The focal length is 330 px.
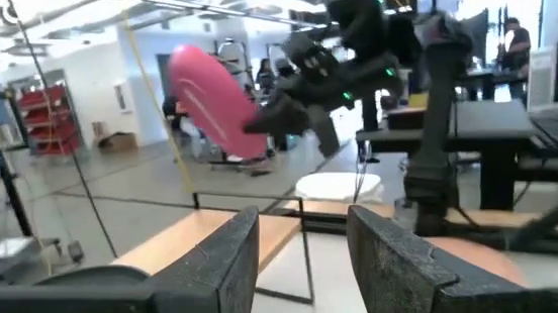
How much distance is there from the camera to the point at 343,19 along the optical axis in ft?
1.191

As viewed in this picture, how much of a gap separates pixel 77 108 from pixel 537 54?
6.134m

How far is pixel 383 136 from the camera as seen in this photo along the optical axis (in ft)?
3.239

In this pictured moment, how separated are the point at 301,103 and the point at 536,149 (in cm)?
74.1

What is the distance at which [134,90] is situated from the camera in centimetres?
559.6

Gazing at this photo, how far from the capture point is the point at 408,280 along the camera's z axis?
0.225 ft

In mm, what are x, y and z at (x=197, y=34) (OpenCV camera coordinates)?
(-1331, -1984, 5393)

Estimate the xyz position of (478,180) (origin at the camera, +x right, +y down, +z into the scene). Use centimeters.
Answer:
(52.9, 6.3, 86.3)

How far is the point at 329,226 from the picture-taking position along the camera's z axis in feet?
2.371

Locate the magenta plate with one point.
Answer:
(208,98)

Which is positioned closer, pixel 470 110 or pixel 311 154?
pixel 470 110

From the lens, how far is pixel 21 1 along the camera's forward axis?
4479 millimetres

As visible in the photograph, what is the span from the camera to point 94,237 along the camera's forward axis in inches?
104.79

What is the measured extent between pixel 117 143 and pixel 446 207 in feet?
19.570

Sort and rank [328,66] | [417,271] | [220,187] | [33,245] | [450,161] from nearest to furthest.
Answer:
[417,271], [328,66], [450,161], [33,245], [220,187]

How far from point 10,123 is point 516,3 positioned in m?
5.166

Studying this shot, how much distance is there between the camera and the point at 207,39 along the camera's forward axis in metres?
5.441

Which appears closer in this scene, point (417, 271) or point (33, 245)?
point (417, 271)
